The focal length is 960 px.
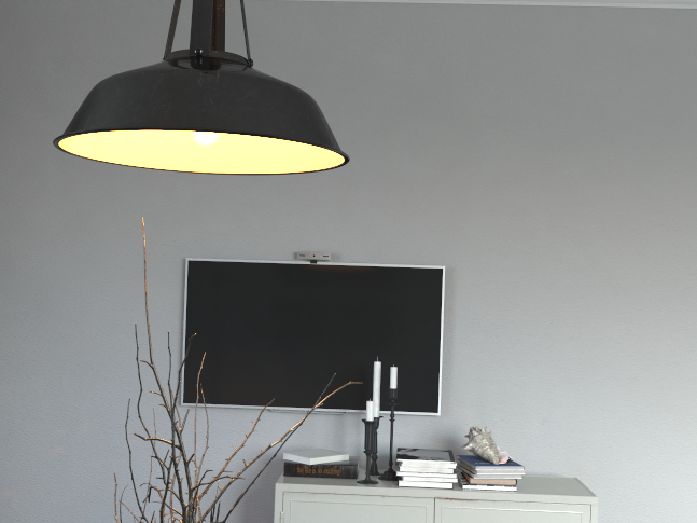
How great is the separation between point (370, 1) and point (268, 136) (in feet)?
8.79

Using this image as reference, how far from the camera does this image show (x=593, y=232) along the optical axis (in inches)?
154

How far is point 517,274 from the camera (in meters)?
3.91

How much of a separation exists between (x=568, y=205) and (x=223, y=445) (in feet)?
5.67

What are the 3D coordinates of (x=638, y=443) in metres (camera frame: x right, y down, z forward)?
(1.18, 0.74, 3.86)

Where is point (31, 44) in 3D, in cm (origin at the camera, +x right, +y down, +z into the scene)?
(-133, -91, 404)

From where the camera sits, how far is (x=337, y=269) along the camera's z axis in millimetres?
3904

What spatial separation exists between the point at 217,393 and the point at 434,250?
107cm

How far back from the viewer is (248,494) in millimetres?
3917

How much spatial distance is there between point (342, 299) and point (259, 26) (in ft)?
3.88

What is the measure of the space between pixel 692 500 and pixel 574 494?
75 cm

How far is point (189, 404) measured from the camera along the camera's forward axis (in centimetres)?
390

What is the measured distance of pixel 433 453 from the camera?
3.57m

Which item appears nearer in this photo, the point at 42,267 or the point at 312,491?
the point at 312,491

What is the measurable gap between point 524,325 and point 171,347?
1.46 meters

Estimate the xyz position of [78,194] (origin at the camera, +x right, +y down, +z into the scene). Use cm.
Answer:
(-113, -28, 400)

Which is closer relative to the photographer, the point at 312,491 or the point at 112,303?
the point at 312,491

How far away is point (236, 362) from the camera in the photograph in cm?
390

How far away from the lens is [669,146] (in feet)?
12.8

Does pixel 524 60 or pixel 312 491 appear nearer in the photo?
pixel 312 491

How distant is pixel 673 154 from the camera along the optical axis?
390cm
